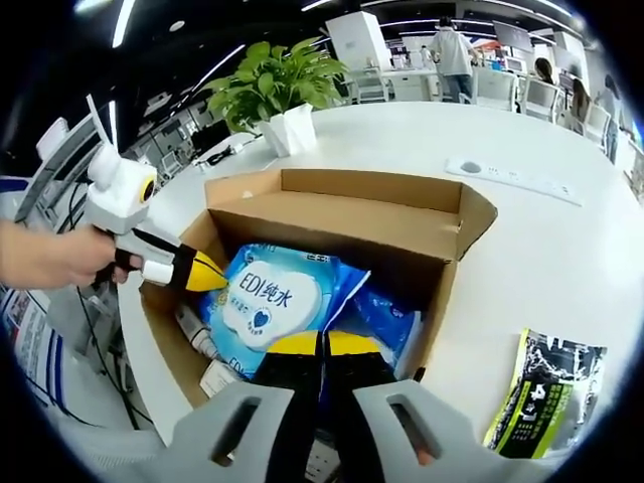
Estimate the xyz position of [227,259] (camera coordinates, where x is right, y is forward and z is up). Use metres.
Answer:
(-0.147, 0.301, -0.032)

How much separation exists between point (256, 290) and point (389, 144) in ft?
1.401

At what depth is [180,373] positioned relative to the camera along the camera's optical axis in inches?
4.28

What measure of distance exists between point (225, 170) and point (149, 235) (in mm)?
603

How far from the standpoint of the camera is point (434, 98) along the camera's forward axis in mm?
2328

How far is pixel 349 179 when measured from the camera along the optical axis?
0.294 metres

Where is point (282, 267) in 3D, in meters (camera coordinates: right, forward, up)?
(-0.036, 0.181, -0.025)

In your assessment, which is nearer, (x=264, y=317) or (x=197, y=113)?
(x=264, y=317)

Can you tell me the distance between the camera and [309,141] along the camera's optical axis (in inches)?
21.98

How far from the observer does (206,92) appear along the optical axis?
4417 millimetres

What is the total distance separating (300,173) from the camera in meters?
0.340

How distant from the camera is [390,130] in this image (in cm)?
50.3

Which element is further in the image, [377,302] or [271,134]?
[271,134]

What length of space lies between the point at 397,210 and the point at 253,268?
0.545 feet

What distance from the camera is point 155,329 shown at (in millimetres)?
142

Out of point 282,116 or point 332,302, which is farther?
point 282,116

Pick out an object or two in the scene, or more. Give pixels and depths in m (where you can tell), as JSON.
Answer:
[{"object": "open brown cardboard box", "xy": [453, 216], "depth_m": 0.203}, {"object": "potted plant", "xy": [277, 86], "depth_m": 0.393}, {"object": "blue wipes pack", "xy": [267, 297], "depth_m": 0.166}, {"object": "white strip", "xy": [513, 179]}, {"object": "table", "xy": [542, 262]}]

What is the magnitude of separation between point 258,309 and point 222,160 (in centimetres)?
90.6
